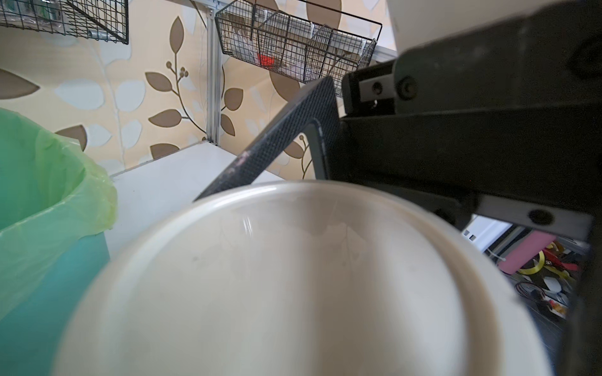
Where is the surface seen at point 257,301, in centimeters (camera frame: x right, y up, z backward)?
(-1.3, -3.2, -6.4)

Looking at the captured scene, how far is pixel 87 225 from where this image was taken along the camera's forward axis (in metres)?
0.170

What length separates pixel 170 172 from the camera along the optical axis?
0.610 m

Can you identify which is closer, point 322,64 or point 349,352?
point 349,352

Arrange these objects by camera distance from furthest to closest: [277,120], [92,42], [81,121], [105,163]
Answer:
1. [105,163]
2. [81,121]
3. [92,42]
4. [277,120]

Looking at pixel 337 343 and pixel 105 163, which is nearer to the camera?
pixel 337 343

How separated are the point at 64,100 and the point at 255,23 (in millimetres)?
459

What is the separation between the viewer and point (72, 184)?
0.187 meters

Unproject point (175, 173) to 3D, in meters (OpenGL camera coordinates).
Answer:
(-0.361, 0.039, -0.613)

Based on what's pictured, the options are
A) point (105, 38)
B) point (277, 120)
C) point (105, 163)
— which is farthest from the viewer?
point (105, 163)

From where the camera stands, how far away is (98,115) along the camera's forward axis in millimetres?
489

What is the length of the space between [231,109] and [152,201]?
430mm

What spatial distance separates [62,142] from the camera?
198 mm

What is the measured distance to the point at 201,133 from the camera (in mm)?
799

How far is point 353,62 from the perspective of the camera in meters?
0.496

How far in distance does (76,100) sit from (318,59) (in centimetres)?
53.2

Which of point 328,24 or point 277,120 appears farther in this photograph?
point 328,24

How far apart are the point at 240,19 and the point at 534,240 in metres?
0.963

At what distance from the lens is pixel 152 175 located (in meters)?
0.582

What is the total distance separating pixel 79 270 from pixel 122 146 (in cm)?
50.1

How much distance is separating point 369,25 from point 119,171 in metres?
0.744

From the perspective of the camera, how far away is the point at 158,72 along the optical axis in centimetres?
57.7

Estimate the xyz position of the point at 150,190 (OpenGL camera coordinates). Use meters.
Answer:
(-0.380, -0.007, -0.536)
